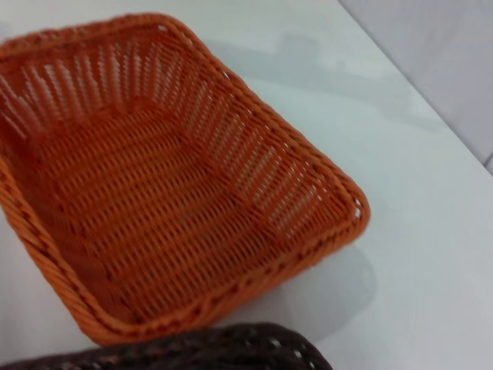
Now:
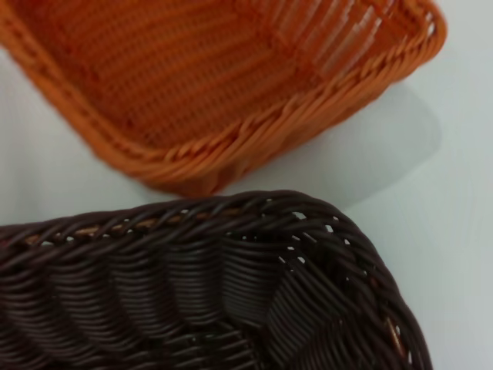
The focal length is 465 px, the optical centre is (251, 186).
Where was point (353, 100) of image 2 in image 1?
[296, 274]
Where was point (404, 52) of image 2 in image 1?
[335, 233]
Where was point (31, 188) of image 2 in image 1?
[17, 336]
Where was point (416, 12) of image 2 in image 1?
[346, 197]
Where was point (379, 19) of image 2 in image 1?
[319, 196]
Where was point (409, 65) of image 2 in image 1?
[339, 244]
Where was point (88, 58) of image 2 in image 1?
[78, 216]
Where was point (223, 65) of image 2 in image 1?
[194, 222]
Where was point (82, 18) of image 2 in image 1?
[76, 179]
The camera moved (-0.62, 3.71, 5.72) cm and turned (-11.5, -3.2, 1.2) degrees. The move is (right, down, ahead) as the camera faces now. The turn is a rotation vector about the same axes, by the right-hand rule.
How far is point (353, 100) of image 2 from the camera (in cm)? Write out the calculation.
In image 1: (296, 274)
Lens distortion: small
With the camera's turn undone = (296, 274) rotated by (11.5, 3.2, -1.2) degrees = (322, 179)
Parallax in y = 179 - 100 = 79 px
Pixels from centre = 179 - 186 = -7 px
Depth = (focal length * move down - pixels from centre * move ahead) / parallax = (465 * 3.71 - (-7) * 5.72) / 79 = (1725.15 - (-40.04)) / 79 = 1765.19 / 79 = 22.3 cm
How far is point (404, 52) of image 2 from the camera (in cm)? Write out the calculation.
In image 1: (335, 233)
Lens distortion: small
With the camera's turn undone = (335, 233) rotated by (11.5, 3.2, -1.2) degrees = (362, 137)
Parallax in y = 137 - 52 = 85 px
Pixels from centre = 137 - 186 = -49 px
Depth = (focal length * move down - pixels from centre * move ahead) / parallax = (465 * 3.71 - (-49) * 5.72) / 85 = (1725.15 - (-280.28)) / 85 = 2005.43 / 85 = 23.6 cm
